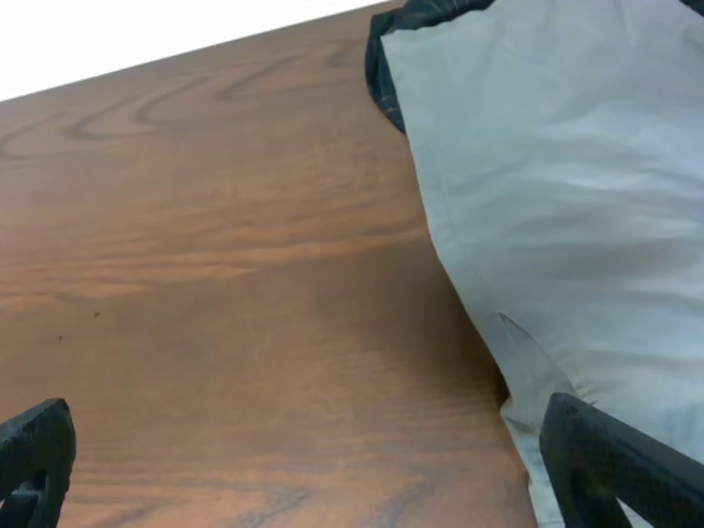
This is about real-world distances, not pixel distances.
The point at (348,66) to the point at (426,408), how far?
about 14.6 inches
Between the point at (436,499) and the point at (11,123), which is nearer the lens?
the point at (436,499)
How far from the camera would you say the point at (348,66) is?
about 20.5 inches
